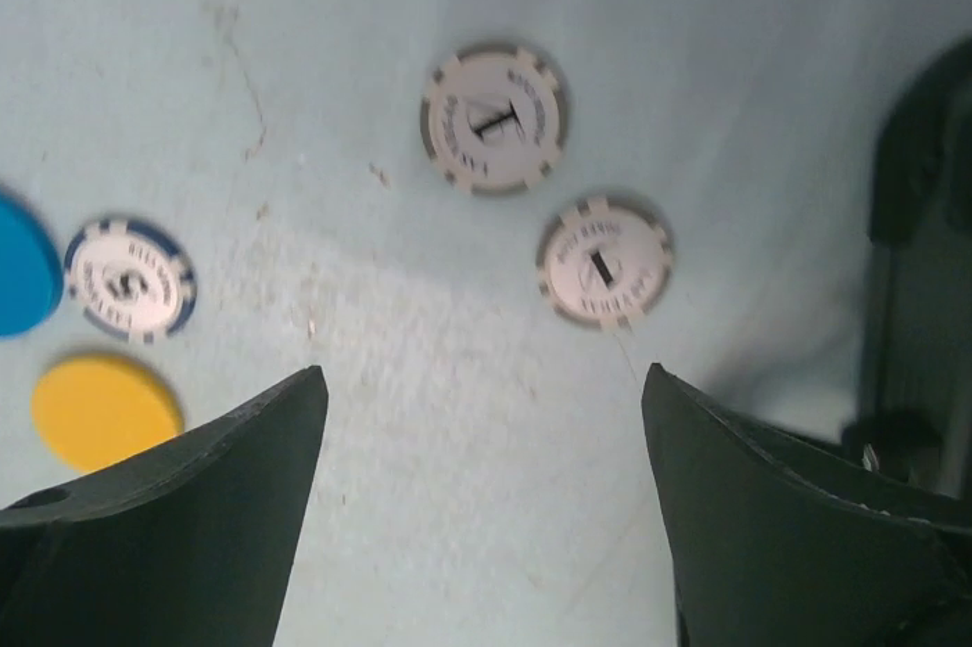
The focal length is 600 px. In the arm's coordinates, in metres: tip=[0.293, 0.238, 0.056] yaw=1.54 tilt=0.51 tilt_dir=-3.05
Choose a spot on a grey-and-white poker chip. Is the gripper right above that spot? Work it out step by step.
Grey-and-white poker chip: at (603, 258)
Going straight down, the gripper lands at: (492, 319)
Error right in the image ≈ 0.033 m
Error up in the image ≈ 0.021 m
Image right, in the arm's axes = (cos(yaw), sin(yaw)) = (cos(1.54), sin(1.54)) = (0.031, 1.000)
Image up, in the arm's axes = (-sin(yaw), cos(yaw)) = (-1.000, 0.031)
Move = error right * image right + error up * image up = 0.033 * (0.031, 1.000) + 0.021 * (-1.000, 0.031) = (-0.020, 0.034) m
Goal = tip + move = (0.293, 0.238) + (-0.020, 0.034) = (0.273, 0.272) m
Length of the move = sqrt((-0.020)^2 + 0.034^2) = 0.039 m
Lined up (within 0.02 m)? 0.039 >= 0.02, so no
